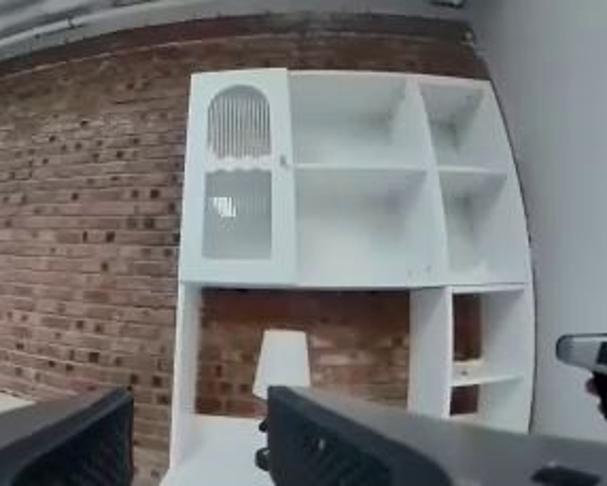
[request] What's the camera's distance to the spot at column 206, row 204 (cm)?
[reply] 83.0 centimeters
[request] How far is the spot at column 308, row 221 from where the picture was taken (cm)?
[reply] 112.0 centimeters
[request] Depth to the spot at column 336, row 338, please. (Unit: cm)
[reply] 112.9 centimeters
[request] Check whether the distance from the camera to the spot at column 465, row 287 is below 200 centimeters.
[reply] Yes
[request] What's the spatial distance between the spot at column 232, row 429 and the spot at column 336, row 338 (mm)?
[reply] 460 millimeters
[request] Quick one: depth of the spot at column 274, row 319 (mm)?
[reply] 1112 millimeters
